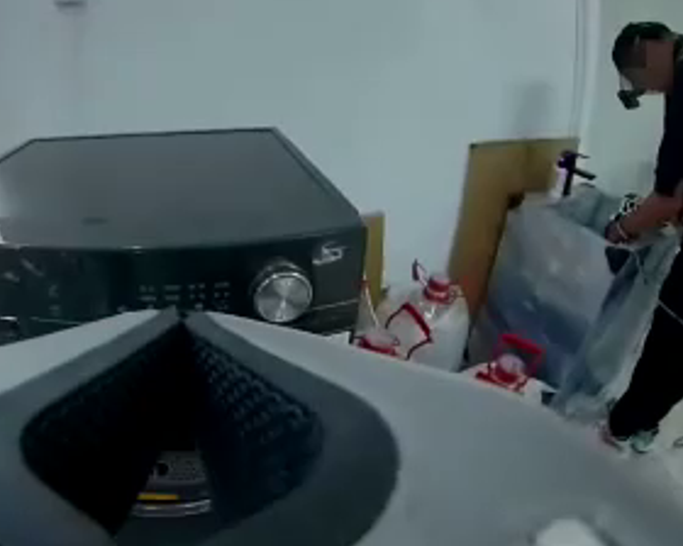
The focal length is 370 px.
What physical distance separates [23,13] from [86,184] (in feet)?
2.42

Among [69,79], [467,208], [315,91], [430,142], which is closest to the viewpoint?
[69,79]

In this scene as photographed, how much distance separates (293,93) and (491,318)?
1.26m

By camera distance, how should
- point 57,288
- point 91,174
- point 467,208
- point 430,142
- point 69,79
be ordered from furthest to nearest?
point 467,208, point 430,142, point 69,79, point 91,174, point 57,288

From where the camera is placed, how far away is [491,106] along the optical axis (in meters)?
1.31

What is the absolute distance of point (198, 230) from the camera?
373 millimetres

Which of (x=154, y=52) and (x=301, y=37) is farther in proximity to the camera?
(x=301, y=37)

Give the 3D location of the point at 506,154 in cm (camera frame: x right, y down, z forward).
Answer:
(64.5, -40.1, 143.0)

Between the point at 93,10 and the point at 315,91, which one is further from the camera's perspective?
the point at 315,91

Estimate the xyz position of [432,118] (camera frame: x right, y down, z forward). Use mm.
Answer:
(332, -492, 1236)

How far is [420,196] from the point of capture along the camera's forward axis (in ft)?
4.56

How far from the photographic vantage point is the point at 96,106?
2.621 feet

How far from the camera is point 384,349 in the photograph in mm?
758

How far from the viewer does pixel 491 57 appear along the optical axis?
1209mm

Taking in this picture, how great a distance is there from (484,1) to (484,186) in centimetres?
66.3

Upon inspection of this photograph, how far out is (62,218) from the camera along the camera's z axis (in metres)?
0.35

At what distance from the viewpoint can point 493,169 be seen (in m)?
1.44

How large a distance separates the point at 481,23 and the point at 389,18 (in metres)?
0.37

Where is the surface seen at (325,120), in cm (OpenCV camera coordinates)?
(-2.9, -45.3, 109.1)

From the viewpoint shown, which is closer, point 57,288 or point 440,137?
point 57,288

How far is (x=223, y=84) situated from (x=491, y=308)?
1416 millimetres

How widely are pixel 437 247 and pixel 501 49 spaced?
0.76m

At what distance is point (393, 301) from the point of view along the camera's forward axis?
1.19 m
